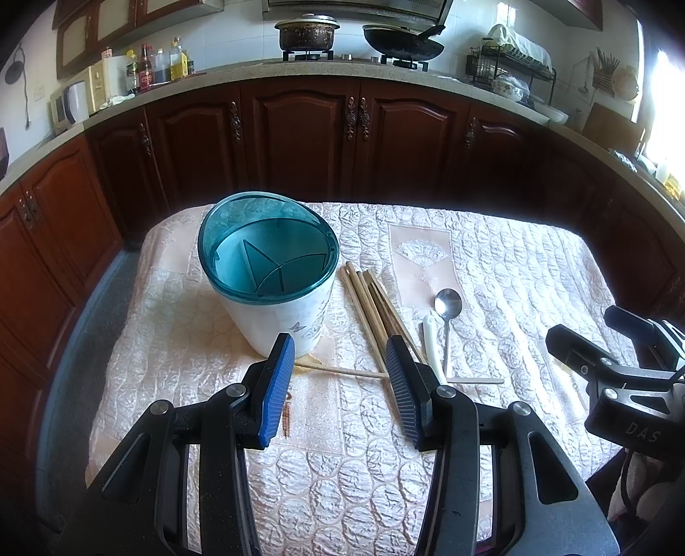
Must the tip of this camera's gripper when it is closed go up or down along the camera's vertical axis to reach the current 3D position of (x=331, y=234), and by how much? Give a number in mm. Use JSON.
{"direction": "up", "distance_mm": 76}

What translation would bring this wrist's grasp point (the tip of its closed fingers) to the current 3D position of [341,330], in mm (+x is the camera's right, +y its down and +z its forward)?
(3, 24, 171)

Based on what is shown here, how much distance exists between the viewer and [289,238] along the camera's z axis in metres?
0.263

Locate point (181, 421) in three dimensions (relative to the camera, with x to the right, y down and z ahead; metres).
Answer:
(-0.050, 0.045, 0.064)

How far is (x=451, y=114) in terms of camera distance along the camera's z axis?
0.733m

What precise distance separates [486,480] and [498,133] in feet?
3.503

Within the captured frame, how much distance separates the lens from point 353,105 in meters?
0.729

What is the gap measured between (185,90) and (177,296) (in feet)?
2.603

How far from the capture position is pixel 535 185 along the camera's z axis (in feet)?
2.765

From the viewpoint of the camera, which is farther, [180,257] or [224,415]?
[180,257]

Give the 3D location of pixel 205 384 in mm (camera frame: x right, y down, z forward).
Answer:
(-139, 109, 235)

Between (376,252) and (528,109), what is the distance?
3.120 ft

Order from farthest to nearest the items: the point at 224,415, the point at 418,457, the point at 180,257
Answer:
the point at 180,257 → the point at 418,457 → the point at 224,415

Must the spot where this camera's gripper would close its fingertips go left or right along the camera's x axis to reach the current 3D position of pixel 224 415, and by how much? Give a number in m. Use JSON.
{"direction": "left", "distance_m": 0.034}

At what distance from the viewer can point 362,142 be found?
2.716ft

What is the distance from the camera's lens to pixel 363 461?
0.198 m

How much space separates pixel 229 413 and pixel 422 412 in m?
0.059

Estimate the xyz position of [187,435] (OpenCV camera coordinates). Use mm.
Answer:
(-47, 49, 62)

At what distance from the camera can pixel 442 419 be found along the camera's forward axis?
0.225 feet

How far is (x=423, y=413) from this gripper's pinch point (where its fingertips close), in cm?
6.5

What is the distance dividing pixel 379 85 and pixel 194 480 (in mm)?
991

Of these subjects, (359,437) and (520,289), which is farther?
(520,289)

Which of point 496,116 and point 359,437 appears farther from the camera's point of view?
point 496,116

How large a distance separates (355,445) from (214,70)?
1521mm

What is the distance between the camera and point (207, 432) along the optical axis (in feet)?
0.189

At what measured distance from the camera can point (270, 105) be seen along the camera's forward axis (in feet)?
2.337

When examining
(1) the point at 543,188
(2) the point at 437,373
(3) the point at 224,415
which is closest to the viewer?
(3) the point at 224,415
